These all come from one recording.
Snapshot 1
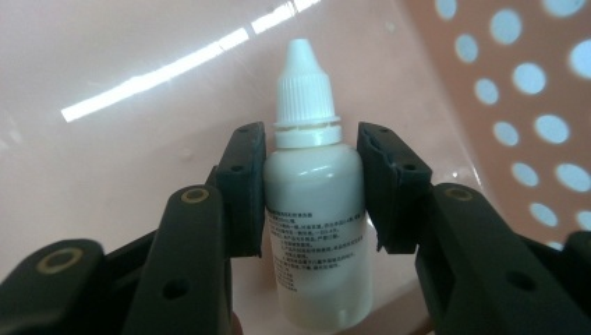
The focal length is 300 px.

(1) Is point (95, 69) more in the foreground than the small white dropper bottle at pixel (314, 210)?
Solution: no
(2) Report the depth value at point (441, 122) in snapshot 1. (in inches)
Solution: roughly 4.6 inches
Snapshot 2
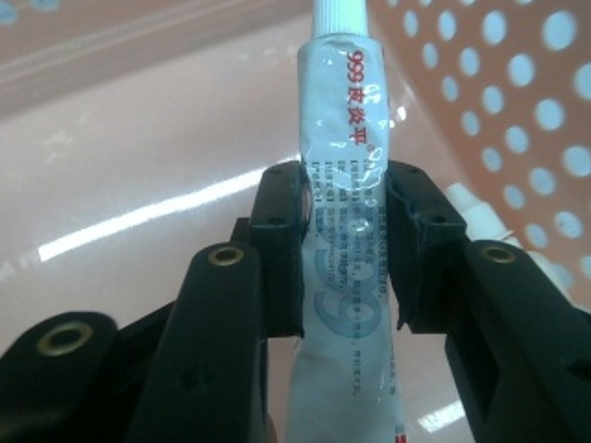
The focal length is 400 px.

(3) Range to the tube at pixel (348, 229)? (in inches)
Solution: roughly 3.7 inches
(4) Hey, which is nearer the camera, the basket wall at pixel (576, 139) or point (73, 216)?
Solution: the basket wall at pixel (576, 139)
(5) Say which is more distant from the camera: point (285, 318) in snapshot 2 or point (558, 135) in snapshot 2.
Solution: point (558, 135) in snapshot 2
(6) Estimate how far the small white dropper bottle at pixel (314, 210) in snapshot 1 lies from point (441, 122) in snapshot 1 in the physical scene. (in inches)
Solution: roughly 2.6 inches
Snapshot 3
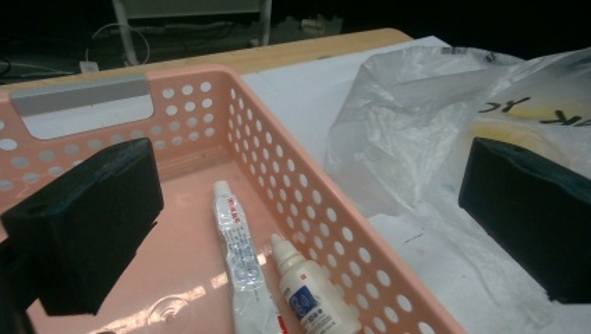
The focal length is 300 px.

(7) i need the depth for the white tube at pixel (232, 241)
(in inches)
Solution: roughly 8.4 inches
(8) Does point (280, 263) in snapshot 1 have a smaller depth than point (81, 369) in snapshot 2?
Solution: no
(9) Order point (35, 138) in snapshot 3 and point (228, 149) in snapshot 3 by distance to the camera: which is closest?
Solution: point (35, 138) in snapshot 3
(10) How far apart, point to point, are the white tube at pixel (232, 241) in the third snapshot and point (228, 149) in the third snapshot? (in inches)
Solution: roughly 4.2 inches
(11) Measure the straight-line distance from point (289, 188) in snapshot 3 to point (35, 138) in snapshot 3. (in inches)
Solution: roughly 7.0 inches
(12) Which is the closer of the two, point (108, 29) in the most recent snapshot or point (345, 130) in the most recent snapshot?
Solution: point (345, 130) in the most recent snapshot
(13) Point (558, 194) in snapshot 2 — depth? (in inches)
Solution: roughly 4.5 inches
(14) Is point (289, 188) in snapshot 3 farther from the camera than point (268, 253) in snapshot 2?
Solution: yes
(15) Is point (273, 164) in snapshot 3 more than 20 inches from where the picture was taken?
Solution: no
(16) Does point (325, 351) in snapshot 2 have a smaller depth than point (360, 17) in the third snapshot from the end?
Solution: yes
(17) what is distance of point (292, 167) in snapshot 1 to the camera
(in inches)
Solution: roughly 3.3 inches
